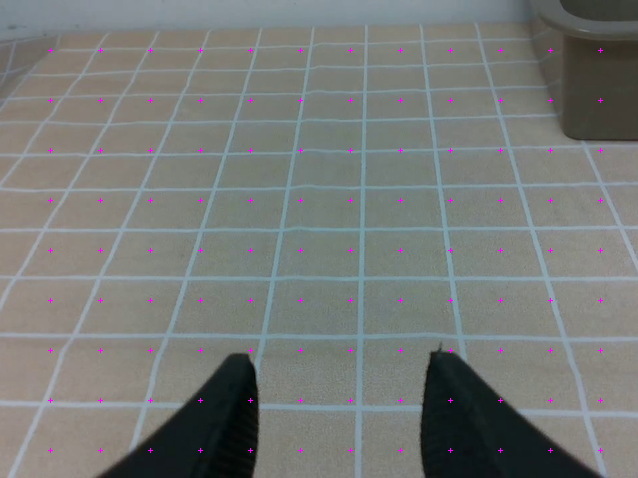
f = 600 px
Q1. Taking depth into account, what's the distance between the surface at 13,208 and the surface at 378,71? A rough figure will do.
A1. 279 mm

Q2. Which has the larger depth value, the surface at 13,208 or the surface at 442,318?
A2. The surface at 13,208

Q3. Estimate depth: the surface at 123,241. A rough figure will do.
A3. 339 mm

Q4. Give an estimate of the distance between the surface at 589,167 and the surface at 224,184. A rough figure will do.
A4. 226 mm

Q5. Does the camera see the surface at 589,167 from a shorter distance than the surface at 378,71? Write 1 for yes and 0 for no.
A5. 1

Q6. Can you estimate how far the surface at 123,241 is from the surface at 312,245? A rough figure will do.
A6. 106 mm

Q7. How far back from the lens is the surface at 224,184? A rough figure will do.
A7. 374 mm

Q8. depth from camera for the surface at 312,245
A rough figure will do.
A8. 331 mm

